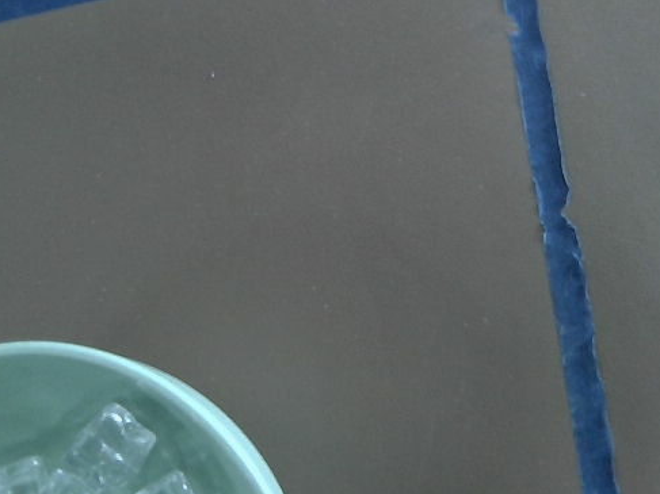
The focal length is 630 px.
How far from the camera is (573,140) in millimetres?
192

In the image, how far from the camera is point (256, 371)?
0.649 ft

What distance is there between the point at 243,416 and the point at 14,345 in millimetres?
72

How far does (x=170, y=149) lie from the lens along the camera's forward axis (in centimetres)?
20.8

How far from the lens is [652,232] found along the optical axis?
18.7cm

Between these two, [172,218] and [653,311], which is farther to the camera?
[172,218]

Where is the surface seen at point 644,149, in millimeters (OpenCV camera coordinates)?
(91, -28, 189)

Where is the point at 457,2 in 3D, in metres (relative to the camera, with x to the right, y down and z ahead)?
(0.040, -0.077, 0.200)

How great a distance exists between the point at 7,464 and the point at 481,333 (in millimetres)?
150

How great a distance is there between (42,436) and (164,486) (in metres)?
0.041

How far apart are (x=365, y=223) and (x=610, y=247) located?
2.82 inches

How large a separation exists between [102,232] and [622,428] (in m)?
0.172

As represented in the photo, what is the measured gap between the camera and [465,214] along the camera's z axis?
0.194m

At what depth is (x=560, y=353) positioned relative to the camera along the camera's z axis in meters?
0.187

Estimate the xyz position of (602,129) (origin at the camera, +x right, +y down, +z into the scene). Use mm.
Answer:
(80, -35, 191)

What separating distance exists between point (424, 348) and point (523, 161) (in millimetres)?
64

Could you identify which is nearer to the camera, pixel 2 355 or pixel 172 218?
pixel 2 355

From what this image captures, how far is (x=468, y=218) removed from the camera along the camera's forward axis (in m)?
0.194

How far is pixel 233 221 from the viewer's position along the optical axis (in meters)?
0.203

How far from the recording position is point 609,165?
19.0 centimetres
